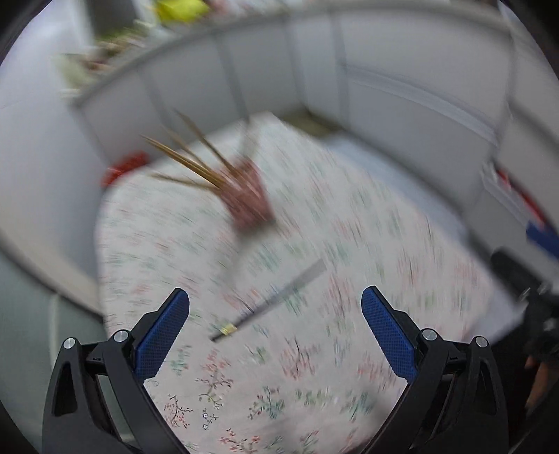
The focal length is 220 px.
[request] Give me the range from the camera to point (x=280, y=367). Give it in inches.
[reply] 8.7 inches
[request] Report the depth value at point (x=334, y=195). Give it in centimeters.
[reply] 36.1 centimeters
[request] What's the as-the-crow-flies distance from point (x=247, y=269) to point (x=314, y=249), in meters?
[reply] 0.102 meters
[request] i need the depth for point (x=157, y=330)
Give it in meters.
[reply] 0.074 meters
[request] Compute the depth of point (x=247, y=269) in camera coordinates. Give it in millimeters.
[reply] 313 millimeters
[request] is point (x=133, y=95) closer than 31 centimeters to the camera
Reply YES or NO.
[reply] NO
